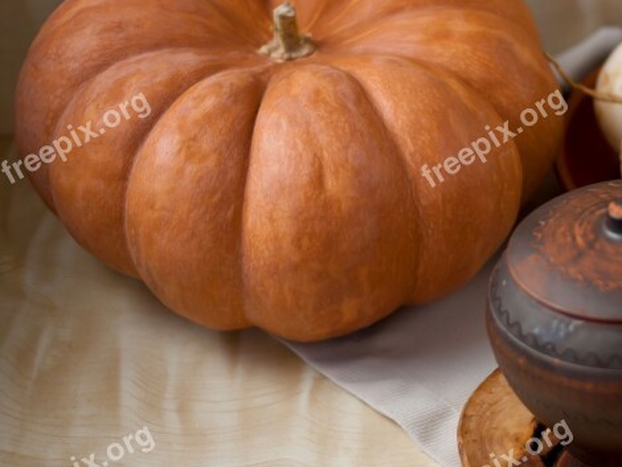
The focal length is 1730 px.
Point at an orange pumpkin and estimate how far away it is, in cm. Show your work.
Position in the image: (290, 125)
Edges: (16, 132), (556, 121)
Apparent size = √((556 − 16)² + (132 − 121)²) = 540 px
Actual size ≈ 28.3 cm
Distance = focal length × actual size / apparent size = 1730 × 28.3 / 540 = 90.7 cm
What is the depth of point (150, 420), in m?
0.90
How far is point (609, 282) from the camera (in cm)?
76.3
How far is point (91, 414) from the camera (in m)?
0.90
